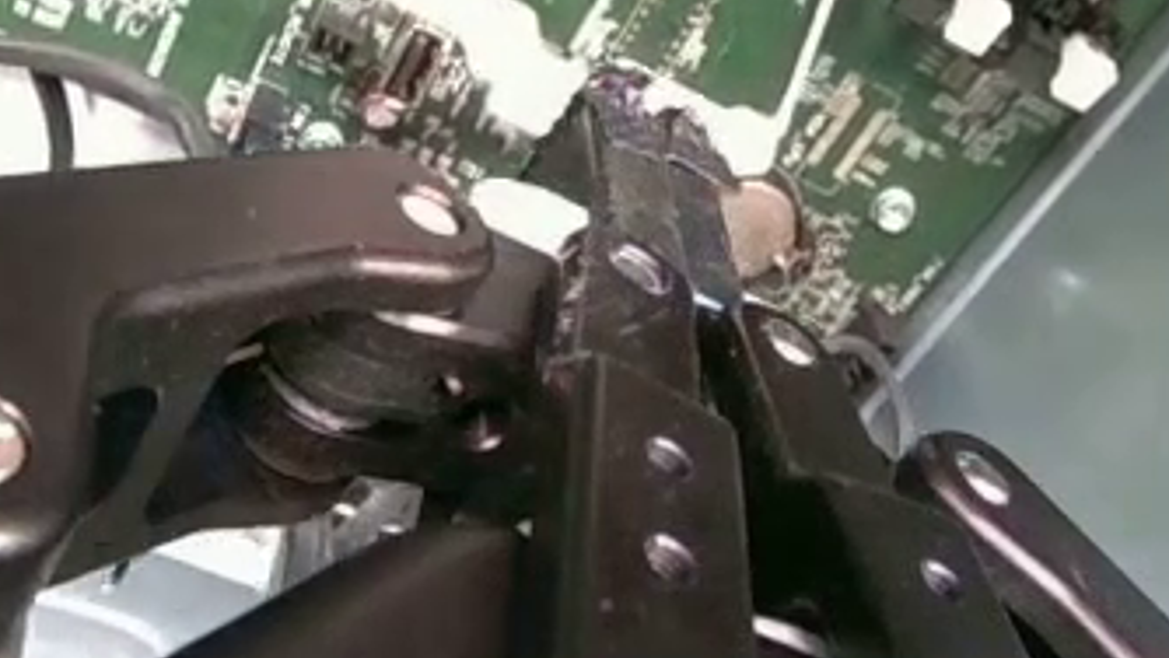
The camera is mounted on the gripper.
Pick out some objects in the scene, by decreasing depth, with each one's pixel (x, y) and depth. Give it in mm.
- black cable: [890, 400]; 255 mm
- black cable: [50, 92]; 239 mm

